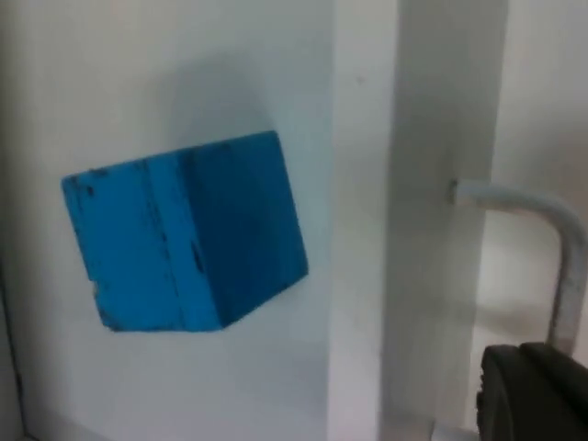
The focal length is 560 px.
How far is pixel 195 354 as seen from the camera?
0.782 feet

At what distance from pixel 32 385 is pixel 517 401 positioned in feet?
0.944

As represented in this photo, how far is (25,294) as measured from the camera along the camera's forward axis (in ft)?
0.961

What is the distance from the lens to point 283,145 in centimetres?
18.7

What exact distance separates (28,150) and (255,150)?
139 millimetres

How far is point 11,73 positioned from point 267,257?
6.48 inches

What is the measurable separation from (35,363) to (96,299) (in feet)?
0.485

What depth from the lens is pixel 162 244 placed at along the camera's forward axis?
0.530 ft

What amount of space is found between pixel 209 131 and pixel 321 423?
11.3 centimetres

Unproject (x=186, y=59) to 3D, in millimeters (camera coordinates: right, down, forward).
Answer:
(-41, -62, 207)

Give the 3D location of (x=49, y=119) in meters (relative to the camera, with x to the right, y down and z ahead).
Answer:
(-0.109, -0.049, 0.250)

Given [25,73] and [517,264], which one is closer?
[517,264]

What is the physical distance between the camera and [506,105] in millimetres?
143

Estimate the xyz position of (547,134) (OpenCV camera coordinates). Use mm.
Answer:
(61, -23, 138)

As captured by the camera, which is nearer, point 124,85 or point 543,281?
point 543,281

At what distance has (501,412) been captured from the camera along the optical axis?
104mm

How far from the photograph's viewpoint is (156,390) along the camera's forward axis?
0.260 metres

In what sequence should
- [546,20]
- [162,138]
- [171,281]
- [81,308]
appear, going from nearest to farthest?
[546,20], [171,281], [162,138], [81,308]

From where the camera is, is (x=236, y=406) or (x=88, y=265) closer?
(x=88, y=265)

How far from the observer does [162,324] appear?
0.170m

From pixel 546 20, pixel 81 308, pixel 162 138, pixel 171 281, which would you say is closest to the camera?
pixel 546 20

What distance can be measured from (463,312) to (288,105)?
0.084 m

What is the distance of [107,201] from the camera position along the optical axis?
0.171 m
